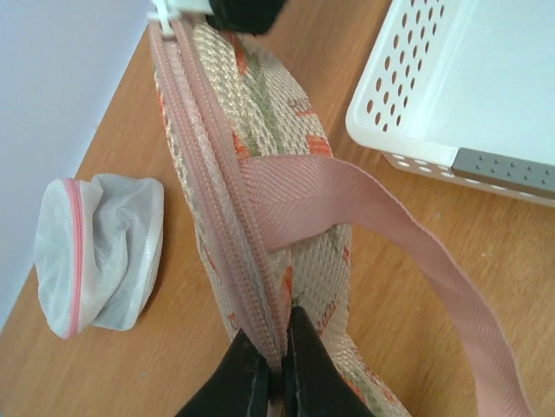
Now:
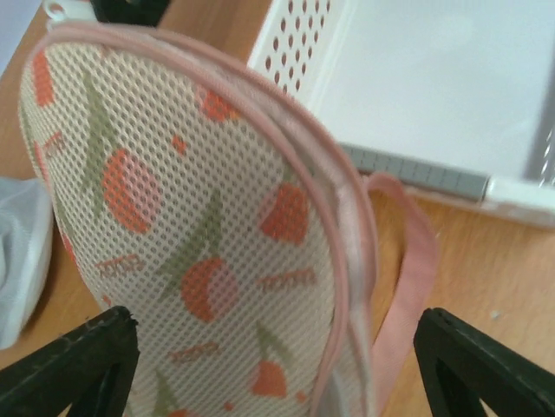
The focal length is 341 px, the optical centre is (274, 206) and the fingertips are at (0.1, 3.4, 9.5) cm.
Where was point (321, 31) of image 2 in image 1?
[432, 39]
